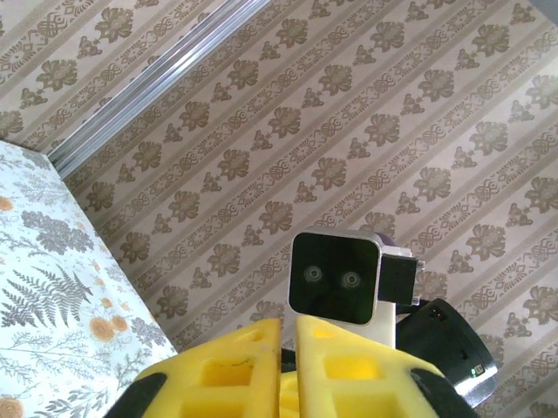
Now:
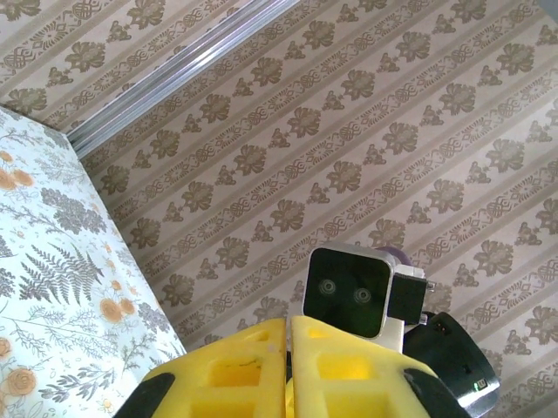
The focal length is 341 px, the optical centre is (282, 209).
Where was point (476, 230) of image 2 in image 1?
[466, 215]
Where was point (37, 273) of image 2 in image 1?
[21, 298]
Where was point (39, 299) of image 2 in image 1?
[23, 324]
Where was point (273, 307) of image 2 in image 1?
[269, 311]
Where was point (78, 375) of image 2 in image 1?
[68, 399]
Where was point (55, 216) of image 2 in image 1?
[38, 238]
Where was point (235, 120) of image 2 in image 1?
[216, 126]
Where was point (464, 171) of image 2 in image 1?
[449, 157]
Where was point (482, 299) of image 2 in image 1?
[478, 284]
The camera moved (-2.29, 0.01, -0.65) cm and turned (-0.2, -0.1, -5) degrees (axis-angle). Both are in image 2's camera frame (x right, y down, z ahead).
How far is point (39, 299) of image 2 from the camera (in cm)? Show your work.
In image 1: (23, 324)
Lens distortion: small
Without the rotation = (23, 324) rotated by (0.2, 0.1, 5) degrees = (15, 300)
Shift in x = 15 − 39 = -24 px
Pixels from centre = 15 − 282 = -267 px
Depth = (focal length × move right − pixels from centre × move ahead) / shift = (341 × (-2.29) − (-267) × (-0.65)) / (-24) = (-780.89 − 173.55) / (-24) = -954.44 / (-24) = 39.8 cm
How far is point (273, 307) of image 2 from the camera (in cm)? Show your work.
In image 1: (269, 311)
Lens distortion: small
Without the rotation = (269, 311) rotated by (0.2, 0.1, 5) degrees = (261, 308)
Shift in x = 261 − 273 = -12 px
Pixels from centre = 261 − 282 = -21 px
Depth = (focal length × move right − pixels from centre × move ahead) / shift = (341 × (-2.29) − (-21) × (-0.65)) / (-12) = (-780.89 − 13.65) / (-12) = -794.54 / (-12) = 66.2 cm
